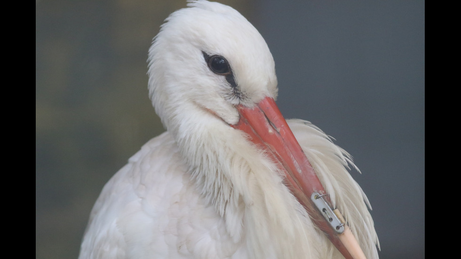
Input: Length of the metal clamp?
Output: 3.6 cm.
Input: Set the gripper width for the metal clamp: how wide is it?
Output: 0.8 cm.
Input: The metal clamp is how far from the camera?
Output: 42.2 cm.
